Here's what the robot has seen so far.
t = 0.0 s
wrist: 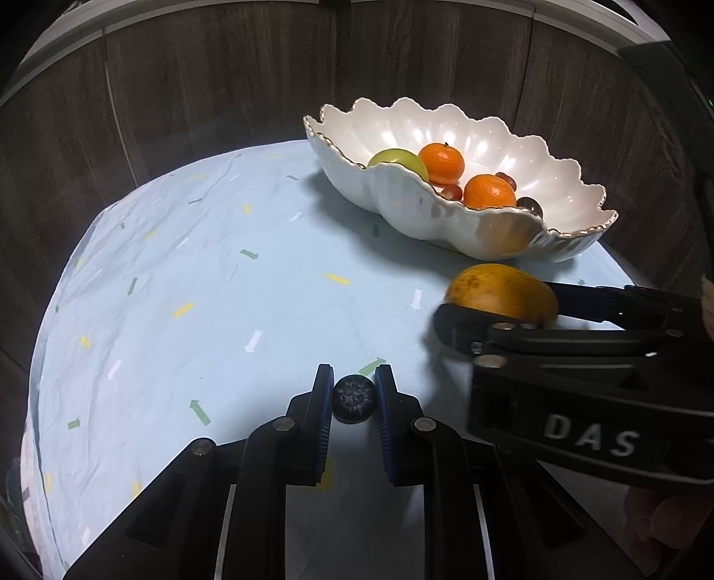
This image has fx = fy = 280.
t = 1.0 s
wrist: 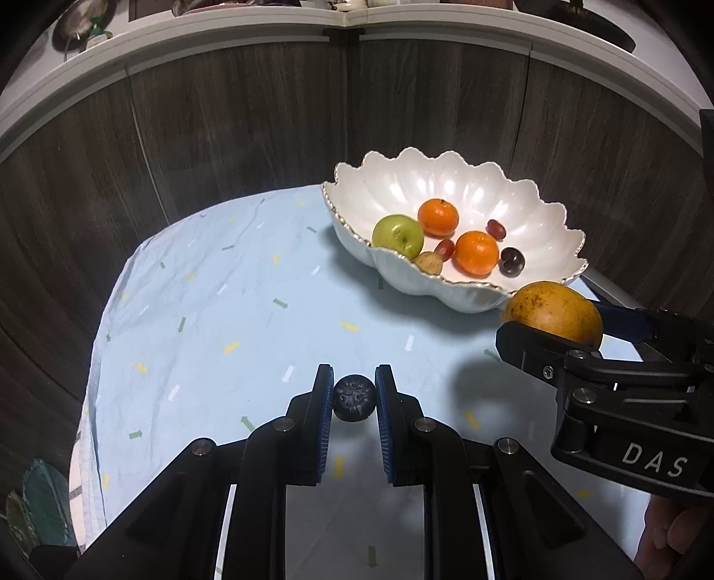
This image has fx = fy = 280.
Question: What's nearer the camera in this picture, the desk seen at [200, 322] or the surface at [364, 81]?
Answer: the desk seen at [200, 322]

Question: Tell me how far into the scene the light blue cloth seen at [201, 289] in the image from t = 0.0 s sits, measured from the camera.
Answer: 15.9 cm

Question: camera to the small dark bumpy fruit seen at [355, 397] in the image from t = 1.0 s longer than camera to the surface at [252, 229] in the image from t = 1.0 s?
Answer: nope

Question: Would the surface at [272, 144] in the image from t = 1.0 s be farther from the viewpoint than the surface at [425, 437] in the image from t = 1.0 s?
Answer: yep

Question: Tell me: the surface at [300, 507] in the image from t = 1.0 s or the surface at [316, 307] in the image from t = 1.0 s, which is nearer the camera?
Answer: the surface at [300, 507] in the image from t = 1.0 s

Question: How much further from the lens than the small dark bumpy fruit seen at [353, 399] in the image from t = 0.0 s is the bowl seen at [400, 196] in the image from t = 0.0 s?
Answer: 2.2 cm

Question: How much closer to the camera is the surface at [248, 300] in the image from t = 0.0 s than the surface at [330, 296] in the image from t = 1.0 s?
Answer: 9.1 cm

